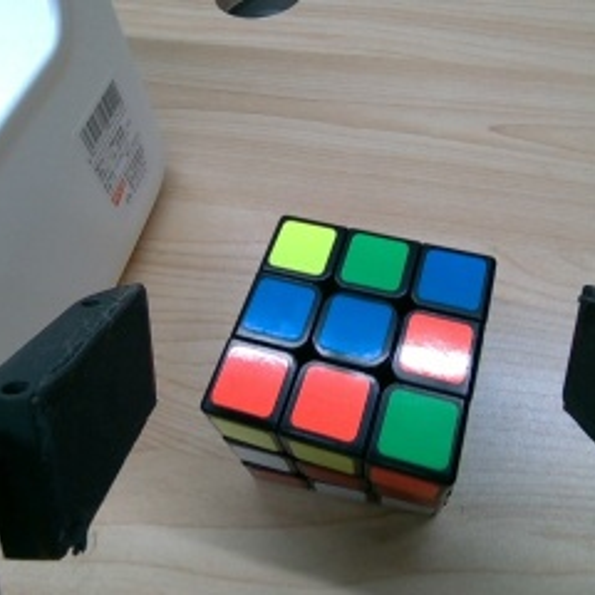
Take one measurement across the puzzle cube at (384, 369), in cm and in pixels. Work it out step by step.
Real span ≈ 5.5 cm
Edges: (232, 339), (473, 388)
Span in pixels = √((473 - 232)² + (388 - 339)²) = 246 px
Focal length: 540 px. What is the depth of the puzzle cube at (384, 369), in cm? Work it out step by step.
Distance from the camera = focal length · real span / span in pixels = 540 · 5.5 / 246 = 12.1 cm
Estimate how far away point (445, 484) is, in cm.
10.8
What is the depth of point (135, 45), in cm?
27.7
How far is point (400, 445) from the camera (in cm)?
11.0
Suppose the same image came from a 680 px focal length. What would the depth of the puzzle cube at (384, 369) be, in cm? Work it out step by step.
Distance from the camera = focal length · real span / span in pixels = 680 · 5.5 / 246 = 15.2 cm
